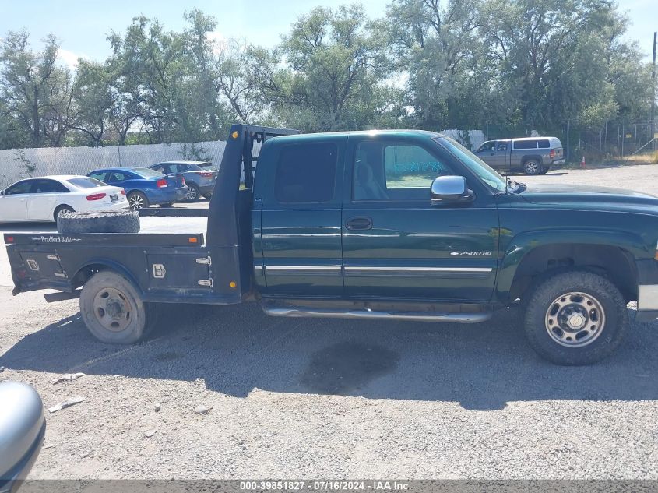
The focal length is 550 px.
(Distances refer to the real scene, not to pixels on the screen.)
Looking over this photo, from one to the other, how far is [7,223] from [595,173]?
2523 cm

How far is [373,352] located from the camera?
5.21 m

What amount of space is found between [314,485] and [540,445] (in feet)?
4.84

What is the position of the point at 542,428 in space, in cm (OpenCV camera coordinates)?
(144, 123, 372)

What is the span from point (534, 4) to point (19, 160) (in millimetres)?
31788

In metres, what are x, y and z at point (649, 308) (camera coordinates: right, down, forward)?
(2.55, 0.50, 4.41)

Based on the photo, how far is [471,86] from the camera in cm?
3403

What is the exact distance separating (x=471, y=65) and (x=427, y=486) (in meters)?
35.0

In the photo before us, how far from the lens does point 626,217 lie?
4.38m

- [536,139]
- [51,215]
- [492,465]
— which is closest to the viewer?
[492,465]

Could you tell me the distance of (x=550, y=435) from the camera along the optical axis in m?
3.64

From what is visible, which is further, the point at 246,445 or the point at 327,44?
the point at 327,44

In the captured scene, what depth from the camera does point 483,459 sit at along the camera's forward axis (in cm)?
341

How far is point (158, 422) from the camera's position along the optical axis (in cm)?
411

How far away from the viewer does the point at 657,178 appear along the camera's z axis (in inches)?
851

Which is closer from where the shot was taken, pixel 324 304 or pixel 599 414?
pixel 599 414

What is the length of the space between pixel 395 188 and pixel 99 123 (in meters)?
35.1

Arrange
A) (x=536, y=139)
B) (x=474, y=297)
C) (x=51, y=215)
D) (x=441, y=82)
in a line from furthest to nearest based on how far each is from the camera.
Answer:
1. (x=441, y=82)
2. (x=536, y=139)
3. (x=51, y=215)
4. (x=474, y=297)

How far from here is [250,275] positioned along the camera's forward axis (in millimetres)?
5312

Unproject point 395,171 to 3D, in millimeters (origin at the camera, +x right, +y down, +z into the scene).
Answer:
(595, -672, 4965)

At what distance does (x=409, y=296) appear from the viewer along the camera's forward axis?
4.93m

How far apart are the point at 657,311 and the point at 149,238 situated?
4.51m

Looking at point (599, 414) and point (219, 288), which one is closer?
point (599, 414)
